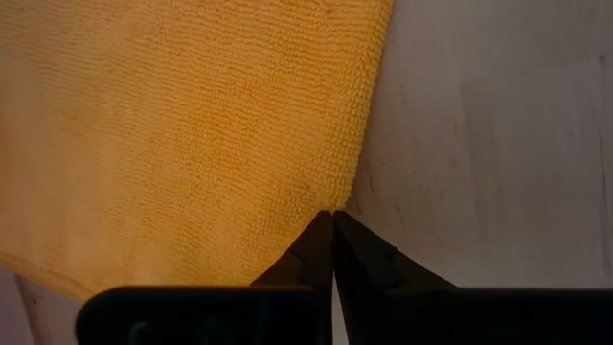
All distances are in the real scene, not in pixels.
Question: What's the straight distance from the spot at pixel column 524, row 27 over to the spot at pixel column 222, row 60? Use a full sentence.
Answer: The spot at pixel column 524, row 27 and the spot at pixel column 222, row 60 sit about 10.7 cm from each other.

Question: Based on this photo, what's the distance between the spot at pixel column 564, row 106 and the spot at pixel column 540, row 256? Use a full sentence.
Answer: The distance separating the spot at pixel column 564, row 106 and the spot at pixel column 540, row 256 is roughly 5.3 cm.

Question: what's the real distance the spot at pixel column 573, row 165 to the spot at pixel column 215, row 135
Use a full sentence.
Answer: As the crow flies, the spot at pixel column 573, row 165 to the spot at pixel column 215, row 135 is 13.1 cm.

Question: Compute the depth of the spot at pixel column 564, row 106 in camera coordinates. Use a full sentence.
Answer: Seen from the camera, the spot at pixel column 564, row 106 lies at a depth of 10.3 cm.

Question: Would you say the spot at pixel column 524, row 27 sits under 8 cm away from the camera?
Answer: no

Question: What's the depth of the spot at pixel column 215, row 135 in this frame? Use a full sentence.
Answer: From the viewpoint of this photo, the spot at pixel column 215, row 135 is 12.6 cm away.

